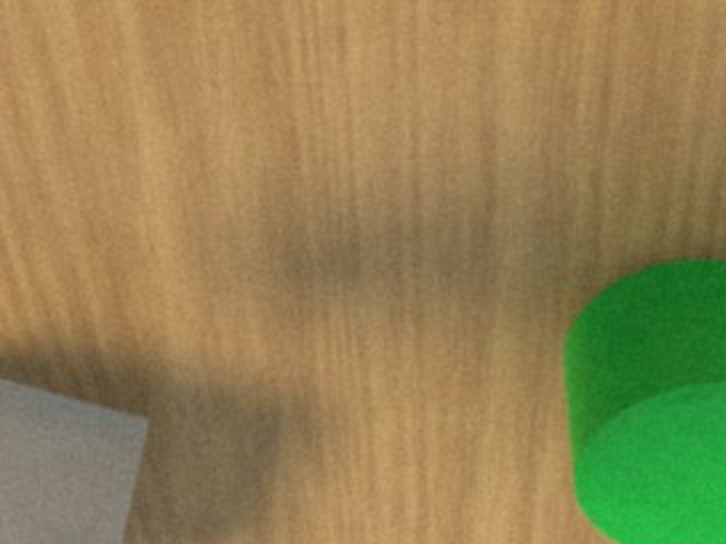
<question>The spot at (713,63) to the cylinder at (701,413), how far in inches?</question>
<answer>Somewhere around 1.5 inches.</answer>
<question>whats closer to the camera the cylinder at (701,413) or the spot at (93,299)</question>
<answer>The cylinder at (701,413), by the look of it.</answer>
<question>Is the spot at (25,19) less than 3 inches out from the lens?</question>
<answer>no</answer>
<question>Find the distance between the spot at (473,273) and the camera. (Unit: inches)</question>
<answer>I'd estimate 6.4 inches.</answer>
<question>Where along the depth axis is the spot at (285,123), counting from the camera in inches?</question>
<answer>Maybe 5.9 inches.</answer>
